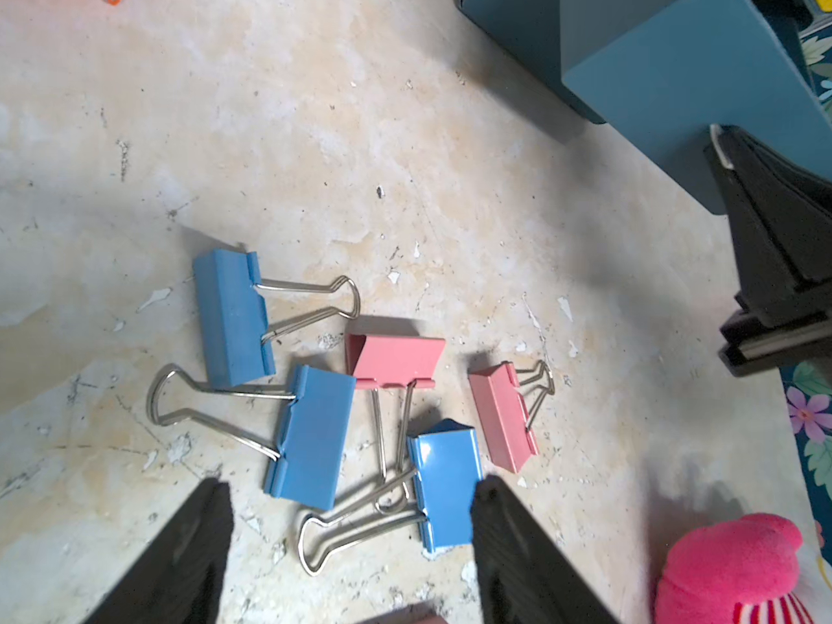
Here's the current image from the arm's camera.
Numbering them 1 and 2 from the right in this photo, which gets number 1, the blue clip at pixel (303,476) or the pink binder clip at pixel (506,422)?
The pink binder clip
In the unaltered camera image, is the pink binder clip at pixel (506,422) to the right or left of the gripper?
Right
